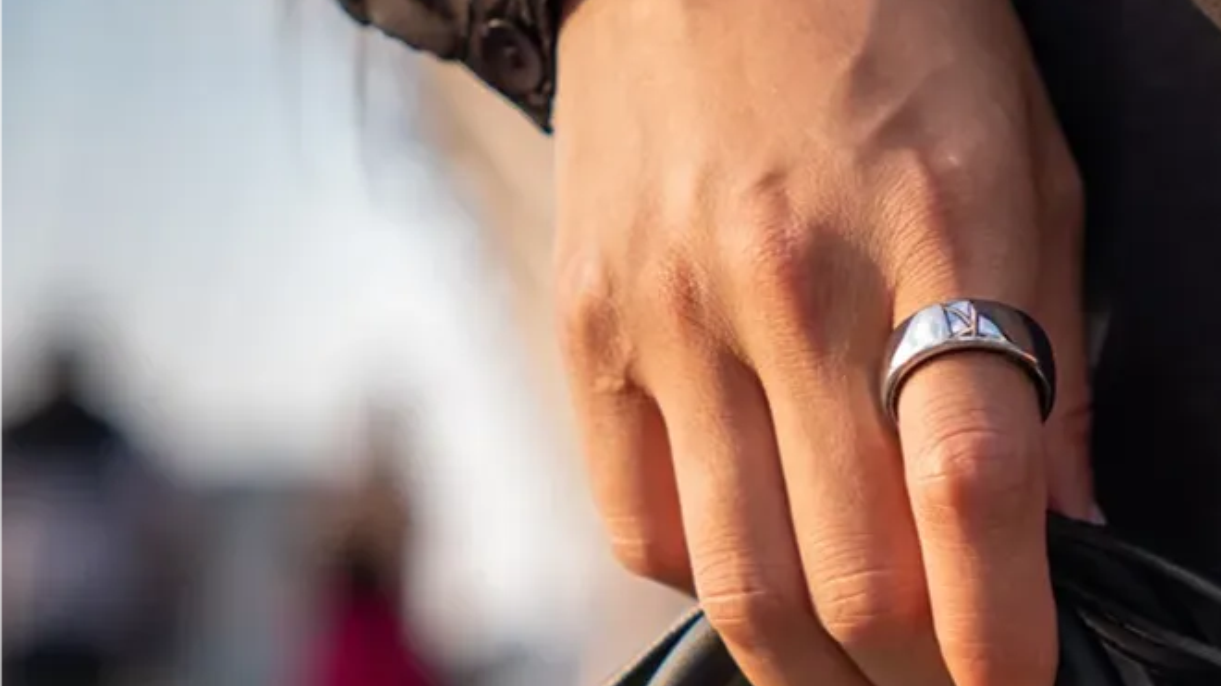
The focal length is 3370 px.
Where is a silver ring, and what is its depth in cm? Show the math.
Location: (968, 335)
Endpoints: (888, 344), (1051, 343)
Apparent span = sqrt((1051 - 888)**2 + (344 - 343)**2) = 163 px
True span ~ 2.2 cm
Depth = focal length * true span / apparent span = 3370 * 2.2 / 163 = 45.5 cm
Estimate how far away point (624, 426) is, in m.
0.480
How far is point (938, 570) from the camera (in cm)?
44.5
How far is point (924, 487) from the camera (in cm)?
44.4
